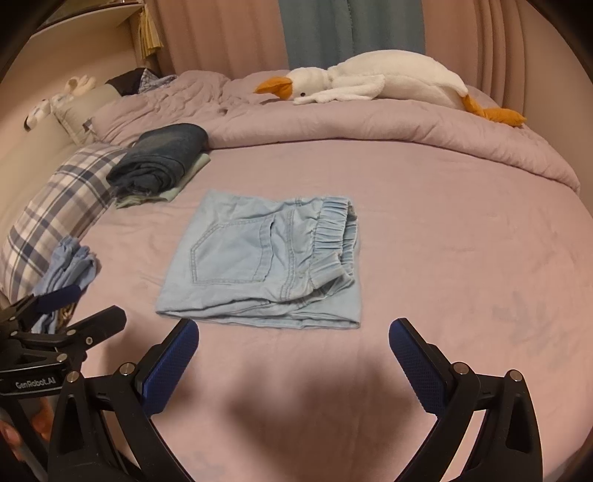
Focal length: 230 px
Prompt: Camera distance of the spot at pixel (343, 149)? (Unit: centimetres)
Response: 45.6 centimetres.

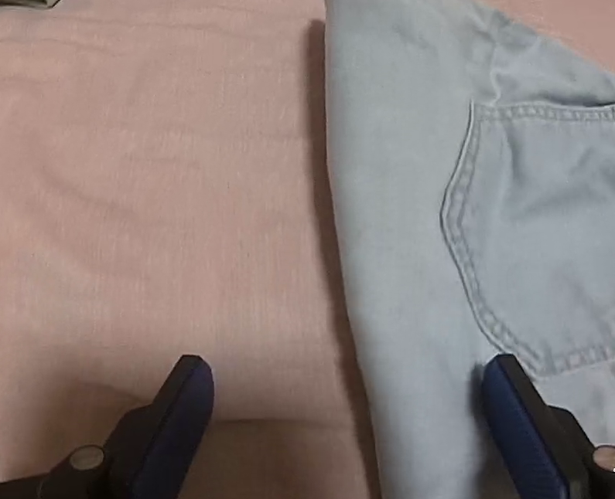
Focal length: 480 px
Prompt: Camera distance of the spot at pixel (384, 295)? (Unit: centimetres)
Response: 11.1 centimetres.

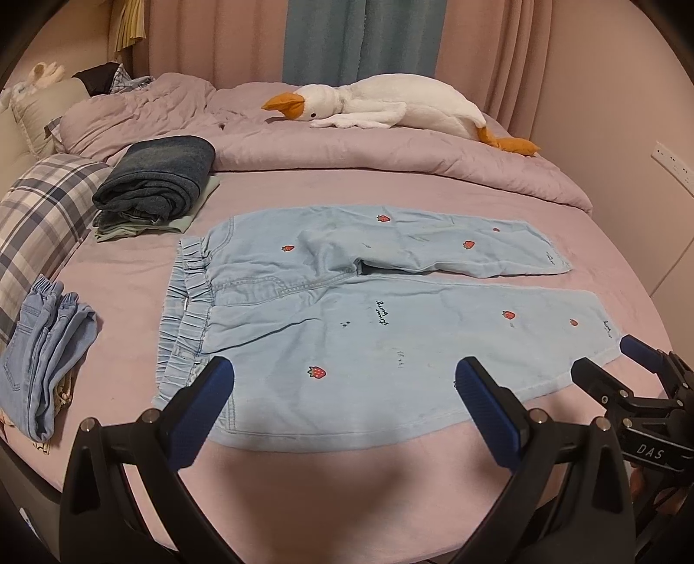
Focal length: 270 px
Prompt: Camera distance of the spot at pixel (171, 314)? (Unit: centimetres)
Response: 26.4 centimetres.

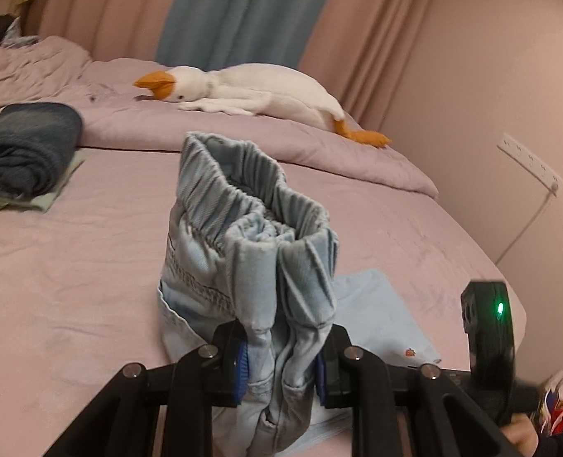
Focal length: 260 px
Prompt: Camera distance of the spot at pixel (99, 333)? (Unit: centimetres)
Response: 18.0 centimetres.

